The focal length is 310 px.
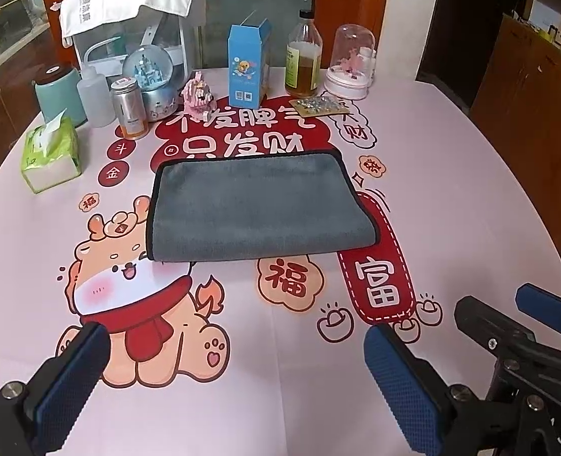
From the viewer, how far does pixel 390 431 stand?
26.7 centimetres

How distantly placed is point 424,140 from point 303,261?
0.427 metres

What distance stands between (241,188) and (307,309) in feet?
0.650

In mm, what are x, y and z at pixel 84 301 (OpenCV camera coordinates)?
(-238, 90, 317)

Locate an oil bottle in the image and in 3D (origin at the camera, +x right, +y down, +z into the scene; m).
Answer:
(303, 55), at (0.059, -0.349, 0.563)

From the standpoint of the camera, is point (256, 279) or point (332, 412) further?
point (256, 279)

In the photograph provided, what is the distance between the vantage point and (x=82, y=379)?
0.075 m

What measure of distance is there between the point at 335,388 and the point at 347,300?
10.7 cm

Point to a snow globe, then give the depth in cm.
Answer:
(152,80), 50.4 cm

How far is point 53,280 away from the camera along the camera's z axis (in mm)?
327

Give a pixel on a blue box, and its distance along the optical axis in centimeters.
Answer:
[248,65], 52.1 centimeters

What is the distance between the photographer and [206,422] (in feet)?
0.848

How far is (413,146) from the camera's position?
1.903ft

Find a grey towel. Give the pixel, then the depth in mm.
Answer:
(261,209), 416 mm

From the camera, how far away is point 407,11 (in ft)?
2.142

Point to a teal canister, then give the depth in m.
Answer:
(60,94), 0.461 m

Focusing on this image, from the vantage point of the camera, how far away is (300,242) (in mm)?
380

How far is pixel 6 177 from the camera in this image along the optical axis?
1.427 feet

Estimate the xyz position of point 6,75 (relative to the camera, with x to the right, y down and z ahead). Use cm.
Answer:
(-145.2, -87.8, 103.7)

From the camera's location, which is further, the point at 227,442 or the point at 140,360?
the point at 140,360

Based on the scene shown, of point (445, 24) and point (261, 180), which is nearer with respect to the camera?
point (261, 180)

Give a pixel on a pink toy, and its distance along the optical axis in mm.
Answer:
[200, 94], 519 mm

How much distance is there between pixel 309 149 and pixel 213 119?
0.649 ft
